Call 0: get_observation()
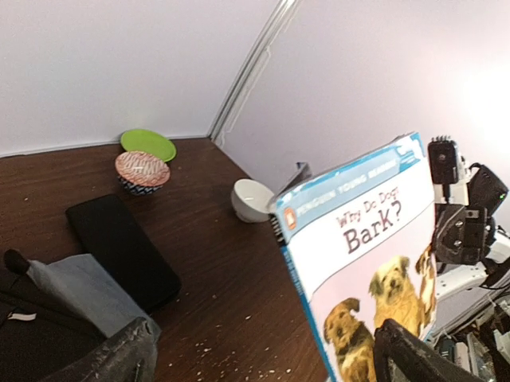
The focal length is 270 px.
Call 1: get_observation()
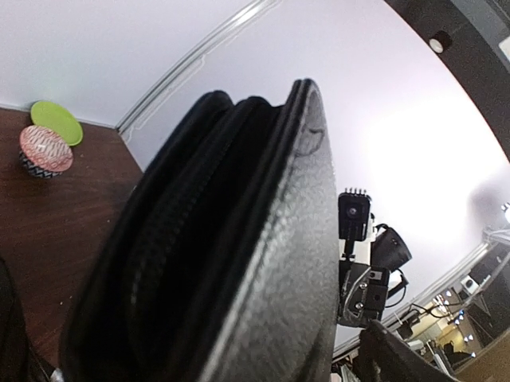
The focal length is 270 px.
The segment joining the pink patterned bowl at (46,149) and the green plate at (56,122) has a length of 0.152 meters.
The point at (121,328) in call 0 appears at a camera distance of 0.250 meters.
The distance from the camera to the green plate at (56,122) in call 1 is 0.491 meters.
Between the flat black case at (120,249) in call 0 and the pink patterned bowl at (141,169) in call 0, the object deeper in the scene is the pink patterned bowl.
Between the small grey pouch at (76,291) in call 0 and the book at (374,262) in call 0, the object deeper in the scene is the small grey pouch.
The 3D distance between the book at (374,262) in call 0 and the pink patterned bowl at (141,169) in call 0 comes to 0.522 meters.
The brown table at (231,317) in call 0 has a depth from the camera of 0.417 meters.
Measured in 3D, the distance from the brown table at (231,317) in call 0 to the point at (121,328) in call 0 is 0.207 meters.
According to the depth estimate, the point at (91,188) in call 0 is 0.461 meters from the camera.
